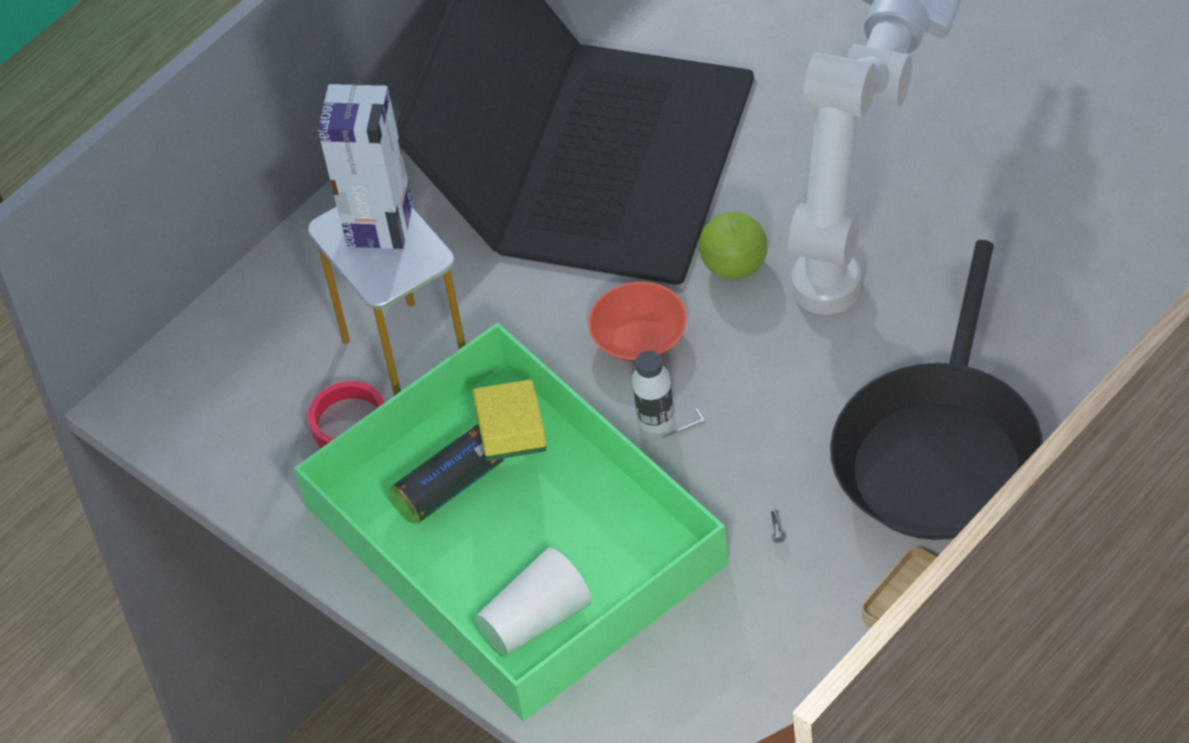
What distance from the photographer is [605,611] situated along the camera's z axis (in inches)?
141.14

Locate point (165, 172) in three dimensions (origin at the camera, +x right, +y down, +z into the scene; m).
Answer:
(-0.499, -0.232, 3.748)

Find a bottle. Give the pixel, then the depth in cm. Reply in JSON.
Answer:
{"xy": [652, 393], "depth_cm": 367.1}

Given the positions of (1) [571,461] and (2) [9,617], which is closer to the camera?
(1) [571,461]

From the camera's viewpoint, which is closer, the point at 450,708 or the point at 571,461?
the point at 571,461

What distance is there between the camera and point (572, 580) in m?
3.531

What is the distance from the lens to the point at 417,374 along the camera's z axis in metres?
3.817

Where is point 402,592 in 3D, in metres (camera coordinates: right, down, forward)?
(-0.214, 0.247, 3.596)

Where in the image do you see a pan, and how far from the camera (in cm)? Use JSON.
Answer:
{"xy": [934, 435], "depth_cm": 368.8}

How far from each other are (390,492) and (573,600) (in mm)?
272

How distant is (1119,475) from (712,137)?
0.947 metres

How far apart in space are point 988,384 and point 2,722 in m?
1.738

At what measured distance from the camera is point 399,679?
184.37 inches

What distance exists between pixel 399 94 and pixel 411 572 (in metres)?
0.704

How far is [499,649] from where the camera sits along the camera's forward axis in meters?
3.541

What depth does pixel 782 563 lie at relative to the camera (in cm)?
360.5

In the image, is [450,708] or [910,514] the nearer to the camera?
[910,514]

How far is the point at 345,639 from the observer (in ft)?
15.182

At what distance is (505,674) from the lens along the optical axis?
346.2cm
